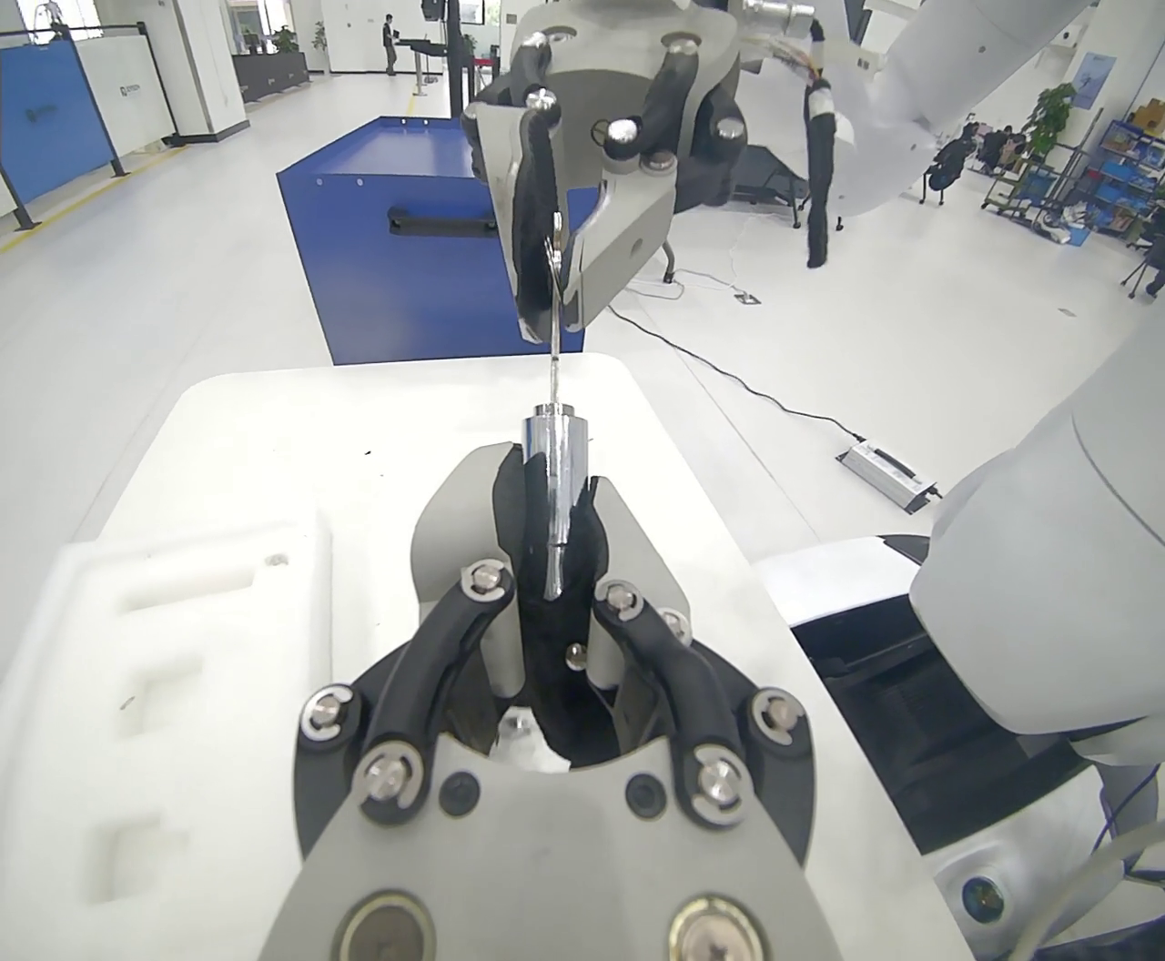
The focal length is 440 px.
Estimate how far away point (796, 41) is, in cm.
15.8
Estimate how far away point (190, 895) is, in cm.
19.5
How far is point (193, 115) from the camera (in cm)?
401.1
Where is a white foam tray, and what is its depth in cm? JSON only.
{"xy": [164, 672], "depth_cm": 27.8}
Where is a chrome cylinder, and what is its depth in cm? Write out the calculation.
Pixel: (556, 435)
Endpoints: (554, 403), (558, 596)
Apparent size = √((558 − 554)² + (596 − 403)²) = 193 px
Real size ≈ 5.4 cm
Distance from the camera = focal length × real size / apparent size = 440 × 5.4 / 193 = 12.3 cm
